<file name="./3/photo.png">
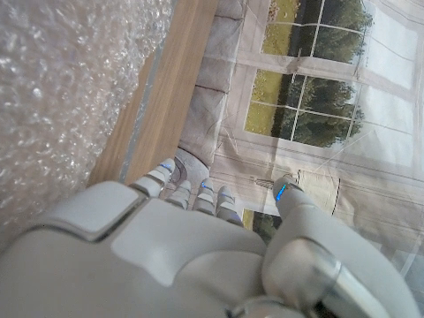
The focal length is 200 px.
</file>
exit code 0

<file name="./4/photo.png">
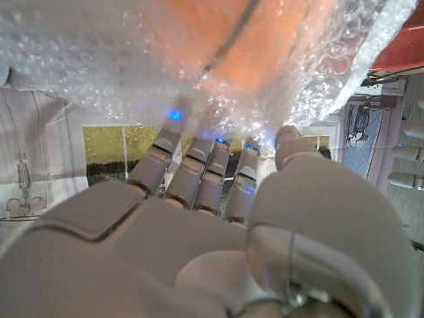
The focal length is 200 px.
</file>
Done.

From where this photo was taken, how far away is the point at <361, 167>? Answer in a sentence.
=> The point at <361, 167> lies at roughly 68.0 cm from the camera.
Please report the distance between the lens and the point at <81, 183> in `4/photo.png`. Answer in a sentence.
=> The distance from the camera to the point at <81, 183> in `4/photo.png` is 38.6 cm.
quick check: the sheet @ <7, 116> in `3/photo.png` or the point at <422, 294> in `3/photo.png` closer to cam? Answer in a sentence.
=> From the camera's viewpoint, the closer of the sheet @ <7, 116> in `3/photo.png` and the point at <422, 294> in `3/photo.png` is the sheet @ <7, 116> in `3/photo.png`.
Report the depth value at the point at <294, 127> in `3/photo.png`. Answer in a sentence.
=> The range from the camera to the point at <294, 127> in `3/photo.png` is 49.3 cm.
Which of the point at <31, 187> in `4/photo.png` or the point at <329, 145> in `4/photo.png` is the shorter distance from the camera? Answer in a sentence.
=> The point at <31, 187> in `4/photo.png` and the point at <329, 145> in `4/photo.png` differ in depth, and the closer of them is the point at <31, 187> in `4/photo.png`.
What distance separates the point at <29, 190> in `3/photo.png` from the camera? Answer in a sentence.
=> From where the picture was taken, the point at <29, 190> in `3/photo.png` is about 11.5 cm away.
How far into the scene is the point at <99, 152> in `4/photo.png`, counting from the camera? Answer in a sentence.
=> The point at <99, 152> in `4/photo.png` sits 39.6 cm from the camera.
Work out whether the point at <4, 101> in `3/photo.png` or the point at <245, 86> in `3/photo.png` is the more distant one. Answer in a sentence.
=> Between the point at <4, 101> in `3/photo.png` and the point at <245, 86> in `3/photo.png`, the greater distance from the camera belongs to the point at <245, 86> in `3/photo.png`.
